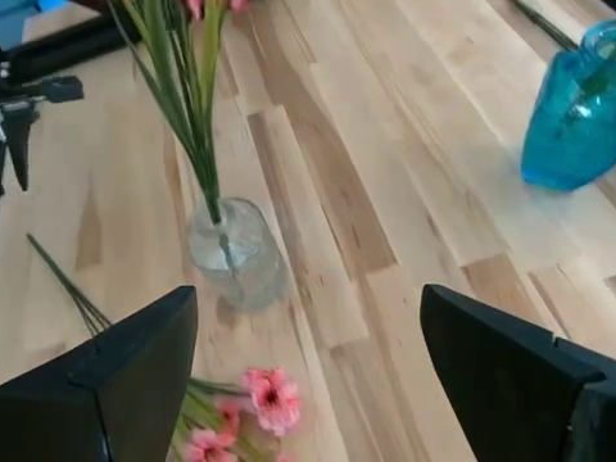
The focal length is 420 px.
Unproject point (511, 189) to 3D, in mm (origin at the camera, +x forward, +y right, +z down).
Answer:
(378, 177, -37)

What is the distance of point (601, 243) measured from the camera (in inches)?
13.49

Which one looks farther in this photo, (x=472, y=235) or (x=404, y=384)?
(x=472, y=235)

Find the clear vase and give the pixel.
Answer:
(234, 252)

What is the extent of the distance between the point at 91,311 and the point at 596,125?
0.433 m

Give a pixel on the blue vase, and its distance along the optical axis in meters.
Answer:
(583, 109), 0.295 meters

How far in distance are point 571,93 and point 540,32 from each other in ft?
0.724

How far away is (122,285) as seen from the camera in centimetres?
38.6

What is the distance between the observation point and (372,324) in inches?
13.23

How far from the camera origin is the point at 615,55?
27.6 centimetres

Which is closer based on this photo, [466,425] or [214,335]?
[466,425]

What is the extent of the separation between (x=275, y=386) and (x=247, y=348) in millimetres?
51

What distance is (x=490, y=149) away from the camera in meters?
0.402

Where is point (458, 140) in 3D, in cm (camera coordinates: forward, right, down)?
(41.3, 14.4, -8.7)

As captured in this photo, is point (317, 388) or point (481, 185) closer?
point (317, 388)

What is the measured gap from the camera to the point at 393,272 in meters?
0.355

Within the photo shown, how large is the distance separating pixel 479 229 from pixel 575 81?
127mm

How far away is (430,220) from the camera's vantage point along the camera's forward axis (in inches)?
14.74

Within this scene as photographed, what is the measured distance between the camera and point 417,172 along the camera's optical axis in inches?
15.80
